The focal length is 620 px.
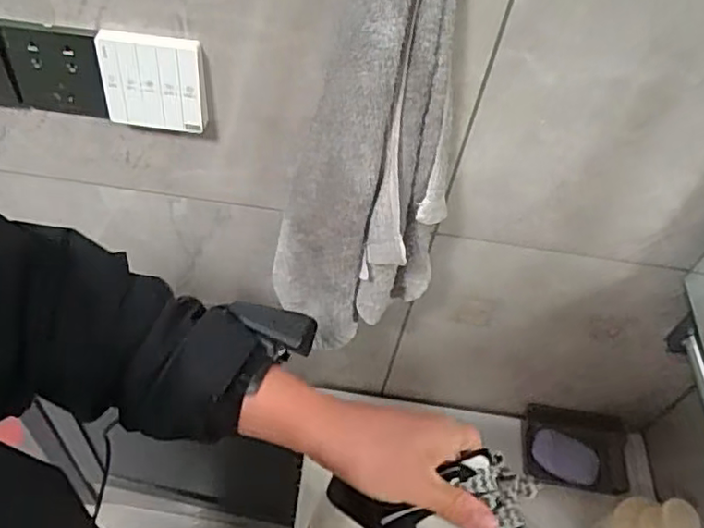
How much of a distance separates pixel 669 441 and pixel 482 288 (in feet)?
1.175

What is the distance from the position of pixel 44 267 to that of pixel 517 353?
57.5 cm

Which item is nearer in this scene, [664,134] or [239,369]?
[239,369]

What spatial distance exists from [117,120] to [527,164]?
0.369 metres

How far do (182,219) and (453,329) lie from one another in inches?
13.73

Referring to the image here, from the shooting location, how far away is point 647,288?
678mm

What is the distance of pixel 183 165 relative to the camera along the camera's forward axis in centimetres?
59.8

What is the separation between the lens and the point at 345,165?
49.8cm

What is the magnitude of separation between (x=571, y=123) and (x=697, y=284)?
0.258 m

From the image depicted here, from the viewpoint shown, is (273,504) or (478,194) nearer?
(478,194)

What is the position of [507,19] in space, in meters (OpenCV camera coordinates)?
(0.112, -0.178, 0.447)

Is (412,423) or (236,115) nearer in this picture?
(412,423)

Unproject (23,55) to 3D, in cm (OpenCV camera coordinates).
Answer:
(-28.0, -17.7, 49.9)

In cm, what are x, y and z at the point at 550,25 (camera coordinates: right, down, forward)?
(14.3, -17.4, 44.9)

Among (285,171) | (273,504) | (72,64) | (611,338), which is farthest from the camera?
(273,504)

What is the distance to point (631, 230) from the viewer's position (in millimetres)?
615

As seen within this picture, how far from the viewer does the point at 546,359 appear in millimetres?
805

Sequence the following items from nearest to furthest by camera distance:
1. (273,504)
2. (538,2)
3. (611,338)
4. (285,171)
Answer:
(538,2), (285,171), (611,338), (273,504)

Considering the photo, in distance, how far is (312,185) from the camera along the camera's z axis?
21.71 inches

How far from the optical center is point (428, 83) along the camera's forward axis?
45.7cm

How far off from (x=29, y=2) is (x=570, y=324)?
0.641 metres

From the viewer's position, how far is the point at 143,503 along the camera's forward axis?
4.998ft

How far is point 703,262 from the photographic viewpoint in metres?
0.633
